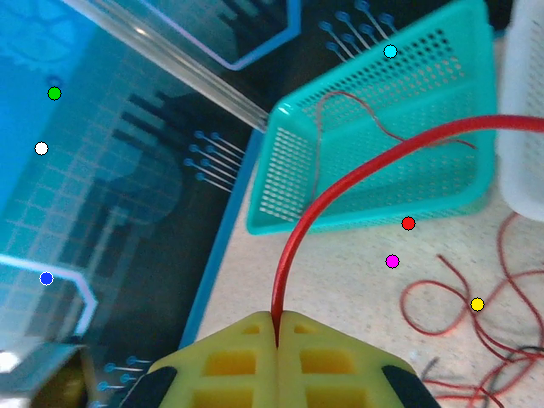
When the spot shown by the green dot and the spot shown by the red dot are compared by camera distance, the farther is the spot shown by the green dot.
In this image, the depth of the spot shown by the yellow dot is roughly 34 centimetres.
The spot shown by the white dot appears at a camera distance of 60 centimetres.
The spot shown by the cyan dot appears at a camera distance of 45 centimetres.
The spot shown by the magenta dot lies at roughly 43 centimetres from the camera.
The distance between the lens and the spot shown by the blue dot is 60 centimetres.
